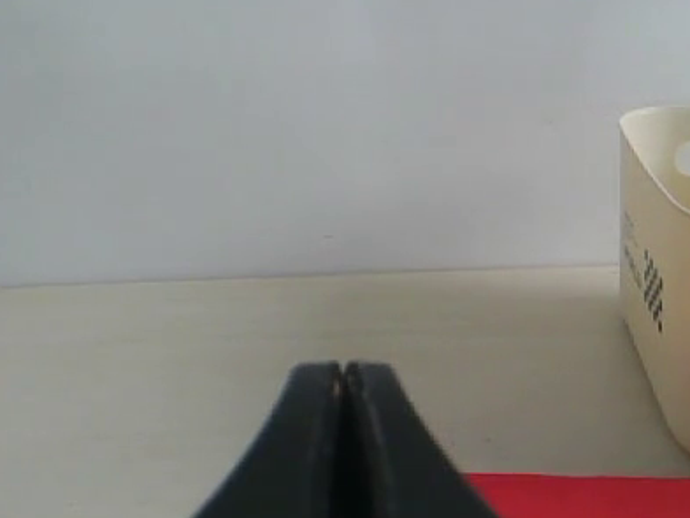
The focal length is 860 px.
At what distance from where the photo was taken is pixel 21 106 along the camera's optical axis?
0.615m

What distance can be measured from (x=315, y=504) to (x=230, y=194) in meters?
0.570

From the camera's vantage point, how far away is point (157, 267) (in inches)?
26.47

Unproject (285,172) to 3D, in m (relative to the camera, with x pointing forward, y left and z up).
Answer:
(0.634, 0.044, 0.064)

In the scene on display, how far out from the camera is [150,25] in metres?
0.586

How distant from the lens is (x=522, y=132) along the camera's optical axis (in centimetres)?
61.5

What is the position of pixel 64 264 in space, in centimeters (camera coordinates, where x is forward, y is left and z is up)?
(67.2, 21.8, -0.4)

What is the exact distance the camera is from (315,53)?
592 millimetres

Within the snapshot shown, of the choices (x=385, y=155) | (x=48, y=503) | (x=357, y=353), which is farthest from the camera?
(x=385, y=155)

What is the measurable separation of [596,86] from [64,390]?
0.407 metres

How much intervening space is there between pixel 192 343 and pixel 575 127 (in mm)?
308

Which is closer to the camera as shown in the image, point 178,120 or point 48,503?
point 48,503

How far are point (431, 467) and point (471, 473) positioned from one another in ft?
1.216

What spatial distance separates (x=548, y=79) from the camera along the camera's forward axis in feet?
1.960

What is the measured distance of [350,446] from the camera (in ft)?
0.323

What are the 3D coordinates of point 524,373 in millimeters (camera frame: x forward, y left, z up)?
(531, -108, -69)

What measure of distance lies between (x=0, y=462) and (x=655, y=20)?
19.30 inches

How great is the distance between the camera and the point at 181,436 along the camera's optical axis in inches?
19.50

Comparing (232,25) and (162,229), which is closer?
(232,25)

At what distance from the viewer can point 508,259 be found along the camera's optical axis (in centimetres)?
66.2

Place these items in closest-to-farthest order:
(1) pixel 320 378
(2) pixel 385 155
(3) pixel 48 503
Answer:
(1) pixel 320 378
(3) pixel 48 503
(2) pixel 385 155

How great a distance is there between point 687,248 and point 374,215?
0.277 meters

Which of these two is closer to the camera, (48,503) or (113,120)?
(48,503)
